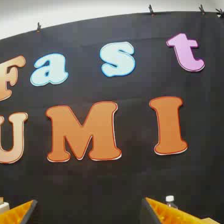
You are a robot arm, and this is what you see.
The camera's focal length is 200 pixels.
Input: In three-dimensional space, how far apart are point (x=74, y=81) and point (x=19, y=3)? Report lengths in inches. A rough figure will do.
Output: Around 48in, point to point.
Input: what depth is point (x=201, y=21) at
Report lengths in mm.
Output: That's 1065mm.
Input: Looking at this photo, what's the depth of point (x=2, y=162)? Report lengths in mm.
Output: Looks like 852mm.
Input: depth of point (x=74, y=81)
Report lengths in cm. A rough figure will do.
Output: Close to 97cm.
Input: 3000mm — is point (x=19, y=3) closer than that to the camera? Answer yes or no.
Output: yes
